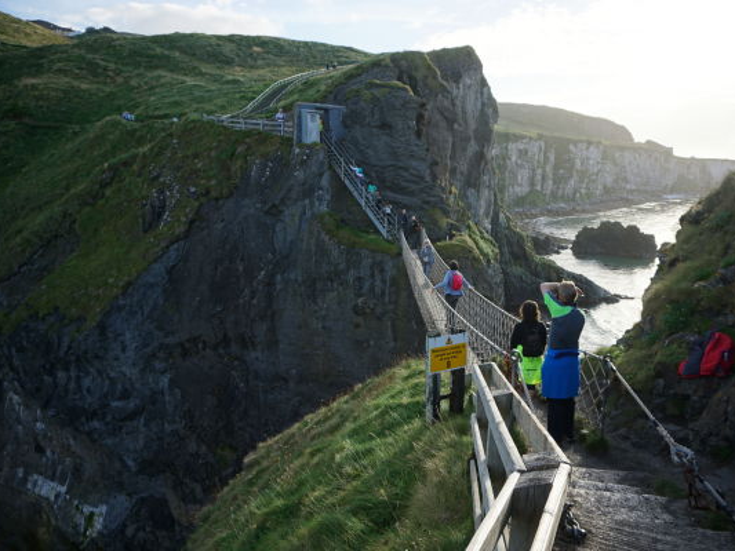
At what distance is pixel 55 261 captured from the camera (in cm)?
2764

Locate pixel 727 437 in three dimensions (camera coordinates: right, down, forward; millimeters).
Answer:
(4287, 1929, 6184)

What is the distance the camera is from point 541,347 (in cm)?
759

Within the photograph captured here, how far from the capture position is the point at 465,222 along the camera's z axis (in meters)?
30.6

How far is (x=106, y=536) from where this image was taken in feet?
71.8

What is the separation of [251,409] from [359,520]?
60.7ft

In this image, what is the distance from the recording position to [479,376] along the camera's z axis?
222 inches

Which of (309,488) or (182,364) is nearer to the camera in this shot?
(309,488)

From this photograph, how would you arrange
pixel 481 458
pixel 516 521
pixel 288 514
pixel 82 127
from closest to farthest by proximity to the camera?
pixel 516 521 → pixel 481 458 → pixel 288 514 → pixel 82 127

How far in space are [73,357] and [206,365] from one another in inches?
218

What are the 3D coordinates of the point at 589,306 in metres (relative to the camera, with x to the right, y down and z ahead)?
(20.43, 2.85, 48.21)

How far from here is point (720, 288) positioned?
818 cm

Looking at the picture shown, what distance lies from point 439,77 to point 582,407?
25779 millimetres

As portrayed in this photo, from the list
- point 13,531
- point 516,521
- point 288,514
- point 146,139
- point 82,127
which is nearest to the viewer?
point 516,521

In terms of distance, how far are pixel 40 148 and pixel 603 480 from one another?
1946 inches

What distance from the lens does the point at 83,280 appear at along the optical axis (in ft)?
82.3

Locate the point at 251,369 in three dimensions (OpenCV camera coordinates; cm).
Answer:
(-507, 415, 2355)

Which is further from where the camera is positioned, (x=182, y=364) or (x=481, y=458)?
(x=182, y=364)

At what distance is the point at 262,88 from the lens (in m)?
44.3

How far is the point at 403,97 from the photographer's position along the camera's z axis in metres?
26.3

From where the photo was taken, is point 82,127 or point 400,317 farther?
point 82,127

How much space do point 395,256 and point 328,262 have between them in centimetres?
298

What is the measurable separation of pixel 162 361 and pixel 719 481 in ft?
71.8
